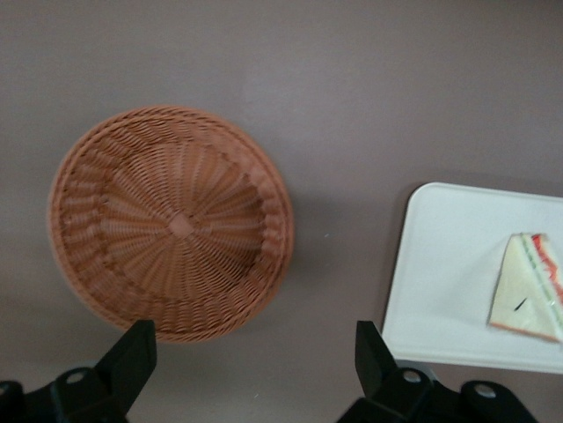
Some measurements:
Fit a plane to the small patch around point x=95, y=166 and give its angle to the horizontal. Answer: 55 degrees.
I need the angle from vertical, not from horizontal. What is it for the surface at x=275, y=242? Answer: 33 degrees.
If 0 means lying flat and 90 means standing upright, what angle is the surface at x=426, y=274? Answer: 1 degree.
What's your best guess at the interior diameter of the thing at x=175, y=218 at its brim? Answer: 27 centimetres.
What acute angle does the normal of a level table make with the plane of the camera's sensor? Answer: 79 degrees.
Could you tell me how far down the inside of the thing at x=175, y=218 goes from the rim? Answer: 5 centimetres.
